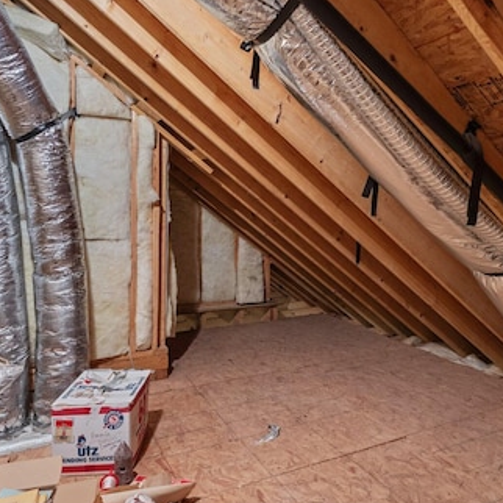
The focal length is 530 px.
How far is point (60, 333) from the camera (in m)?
2.496
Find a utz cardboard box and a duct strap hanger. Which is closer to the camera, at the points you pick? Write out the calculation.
Utz cardboard box: at (99, 417), depth ≈ 206.3 cm
Duct strap hanger: at (274, 28), depth ≈ 157.3 cm
Compare the depths: 157.3 < 206.3
Answer: duct strap hanger
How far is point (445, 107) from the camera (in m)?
1.693
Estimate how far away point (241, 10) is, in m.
1.567
